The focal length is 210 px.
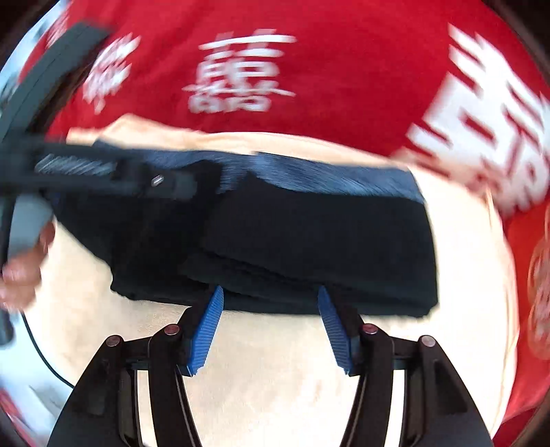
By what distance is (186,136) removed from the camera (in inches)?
13.25

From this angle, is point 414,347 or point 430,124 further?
point 430,124

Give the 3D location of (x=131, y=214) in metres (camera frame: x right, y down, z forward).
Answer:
(-0.186, -0.026, 0.240)

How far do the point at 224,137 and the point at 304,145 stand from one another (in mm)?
128

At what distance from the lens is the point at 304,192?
7.96 inches

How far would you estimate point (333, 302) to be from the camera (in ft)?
0.303

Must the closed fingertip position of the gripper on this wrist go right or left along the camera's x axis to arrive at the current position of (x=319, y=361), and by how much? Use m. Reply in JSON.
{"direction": "right", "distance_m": 0.042}

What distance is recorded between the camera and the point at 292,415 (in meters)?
0.134

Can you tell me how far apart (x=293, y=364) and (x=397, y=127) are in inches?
12.24

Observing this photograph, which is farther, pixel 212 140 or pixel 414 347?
pixel 212 140

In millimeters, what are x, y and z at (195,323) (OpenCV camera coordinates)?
(-31, 37, 79)

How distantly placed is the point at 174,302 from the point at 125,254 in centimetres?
8.8

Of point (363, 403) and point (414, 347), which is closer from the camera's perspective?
point (363, 403)

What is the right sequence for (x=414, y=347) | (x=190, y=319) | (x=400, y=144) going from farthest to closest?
(x=400, y=144) → (x=190, y=319) → (x=414, y=347)

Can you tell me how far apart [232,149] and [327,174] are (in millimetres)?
159

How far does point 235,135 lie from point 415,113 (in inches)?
10.67

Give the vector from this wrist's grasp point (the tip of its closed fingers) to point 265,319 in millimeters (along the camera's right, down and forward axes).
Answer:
(-6, 40, 50)

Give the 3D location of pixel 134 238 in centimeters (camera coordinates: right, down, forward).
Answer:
(-16.4, 0.5, 21.7)

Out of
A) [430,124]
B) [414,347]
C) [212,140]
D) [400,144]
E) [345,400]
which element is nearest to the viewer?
[414,347]

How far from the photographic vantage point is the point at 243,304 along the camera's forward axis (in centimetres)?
17.5

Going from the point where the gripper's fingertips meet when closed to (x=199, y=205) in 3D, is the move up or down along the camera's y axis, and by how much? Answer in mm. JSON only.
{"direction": "up", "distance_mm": 70}

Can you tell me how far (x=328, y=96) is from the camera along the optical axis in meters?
0.229

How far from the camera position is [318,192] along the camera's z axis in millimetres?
203

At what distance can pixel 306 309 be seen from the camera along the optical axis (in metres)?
0.170

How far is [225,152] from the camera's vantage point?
0.876 feet

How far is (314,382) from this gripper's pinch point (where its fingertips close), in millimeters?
103

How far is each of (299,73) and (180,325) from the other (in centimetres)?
29.1
